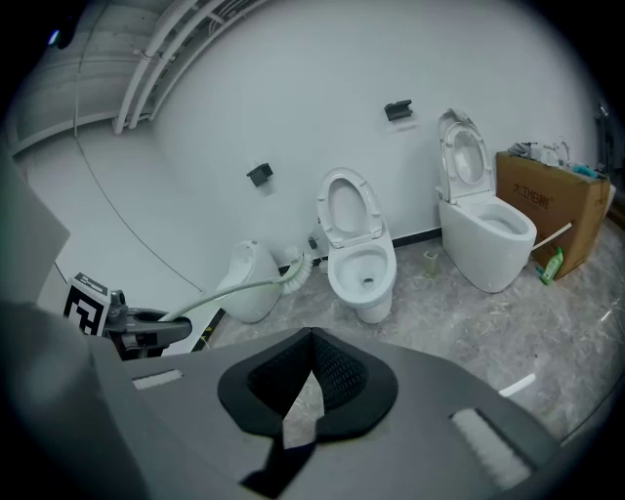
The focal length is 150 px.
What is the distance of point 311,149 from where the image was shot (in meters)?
0.991

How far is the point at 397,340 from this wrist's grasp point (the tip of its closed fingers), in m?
0.858

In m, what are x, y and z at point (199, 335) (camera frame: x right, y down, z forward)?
(-1.225, 0.927, 1.277)

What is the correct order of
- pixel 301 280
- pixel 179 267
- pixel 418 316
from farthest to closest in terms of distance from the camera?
pixel 179 267
pixel 418 316
pixel 301 280

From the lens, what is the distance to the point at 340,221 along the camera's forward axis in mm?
912

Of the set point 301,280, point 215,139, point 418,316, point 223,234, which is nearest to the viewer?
point 301,280

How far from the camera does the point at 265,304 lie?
4.156 ft

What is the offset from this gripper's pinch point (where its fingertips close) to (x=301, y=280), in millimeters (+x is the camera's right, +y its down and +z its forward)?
(-13, 9, 203)

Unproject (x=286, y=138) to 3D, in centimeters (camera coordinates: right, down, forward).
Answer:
(-18.5, -87.3, 96.9)

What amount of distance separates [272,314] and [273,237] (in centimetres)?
76.9

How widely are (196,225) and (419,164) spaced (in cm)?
239.9

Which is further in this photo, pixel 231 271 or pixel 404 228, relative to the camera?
pixel 231 271

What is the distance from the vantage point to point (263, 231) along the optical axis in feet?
4.963

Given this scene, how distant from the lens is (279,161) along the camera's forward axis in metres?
1.085

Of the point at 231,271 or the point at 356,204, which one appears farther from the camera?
the point at 231,271

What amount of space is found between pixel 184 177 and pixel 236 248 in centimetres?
108.4

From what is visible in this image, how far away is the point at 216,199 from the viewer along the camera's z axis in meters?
1.385

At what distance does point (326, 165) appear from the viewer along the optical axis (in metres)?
1.036

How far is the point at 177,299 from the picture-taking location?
3.950 feet

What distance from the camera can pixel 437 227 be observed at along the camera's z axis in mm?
1063

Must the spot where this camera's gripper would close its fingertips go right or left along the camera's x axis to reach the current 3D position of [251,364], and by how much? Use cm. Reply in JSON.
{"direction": "left", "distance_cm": 1.8}

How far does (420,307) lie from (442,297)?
161 millimetres

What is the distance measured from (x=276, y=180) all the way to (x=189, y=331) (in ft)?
4.094

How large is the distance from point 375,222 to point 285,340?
0.864m

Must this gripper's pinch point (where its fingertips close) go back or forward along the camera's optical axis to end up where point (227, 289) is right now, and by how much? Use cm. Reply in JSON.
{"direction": "forward", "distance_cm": 13.0}

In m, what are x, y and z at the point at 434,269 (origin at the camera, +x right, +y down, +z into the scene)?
(0.883, 0.125, 0.878)

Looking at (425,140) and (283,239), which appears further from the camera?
(283,239)
